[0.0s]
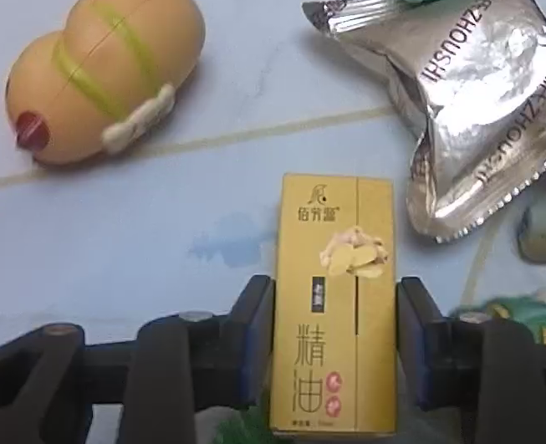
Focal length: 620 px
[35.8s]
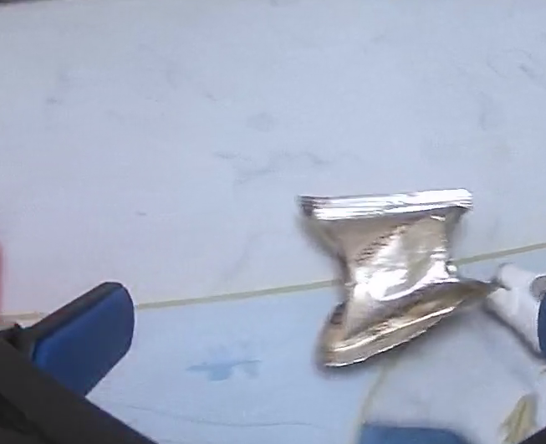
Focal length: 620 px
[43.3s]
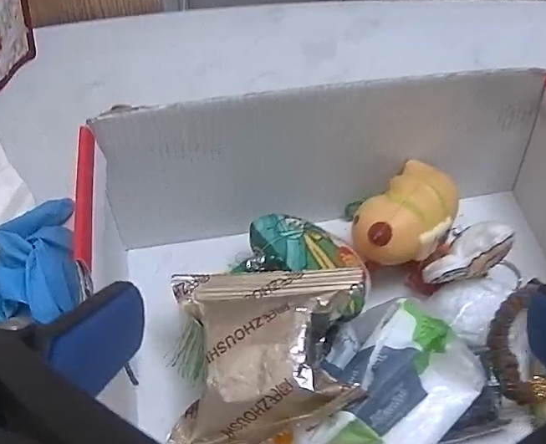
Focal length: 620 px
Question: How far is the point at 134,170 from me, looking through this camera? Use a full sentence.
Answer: Measured from the camera, the point at 134,170 is 36.4 centimeters away.

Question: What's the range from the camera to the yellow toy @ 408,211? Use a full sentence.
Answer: The camera's distance to the yellow toy @ 408,211 comes out to 35.2 centimeters.

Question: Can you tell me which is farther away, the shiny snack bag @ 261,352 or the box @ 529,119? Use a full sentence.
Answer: Out of the shiny snack bag @ 261,352 and the box @ 529,119, the one further from the camera is the box.

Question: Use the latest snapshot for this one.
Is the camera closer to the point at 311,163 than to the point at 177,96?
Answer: Yes.

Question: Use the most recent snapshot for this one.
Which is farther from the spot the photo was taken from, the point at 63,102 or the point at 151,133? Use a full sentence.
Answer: Comparing the point at 151,133 and the point at 63,102, the more distant object is the point at 63,102.

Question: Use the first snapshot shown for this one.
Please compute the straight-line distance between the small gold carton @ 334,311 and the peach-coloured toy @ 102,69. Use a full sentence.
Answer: The distance of the small gold carton @ 334,311 from the peach-coloured toy @ 102,69 is about 10.6 centimeters.

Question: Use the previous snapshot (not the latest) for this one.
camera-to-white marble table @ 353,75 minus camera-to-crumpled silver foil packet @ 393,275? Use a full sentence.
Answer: The white marble table @ 353,75 sits deeper in the scene than the crumpled silver foil packet @ 393,275, by 14.6 centimeters.

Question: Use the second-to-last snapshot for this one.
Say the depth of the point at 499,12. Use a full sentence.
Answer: The z-distance from the camera to the point at 499,12 is 51.6 centimeters.

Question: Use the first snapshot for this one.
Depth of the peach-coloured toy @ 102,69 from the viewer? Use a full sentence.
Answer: In camera coordinates, the peach-coloured toy @ 102,69 has a depth of 18.9 centimeters.

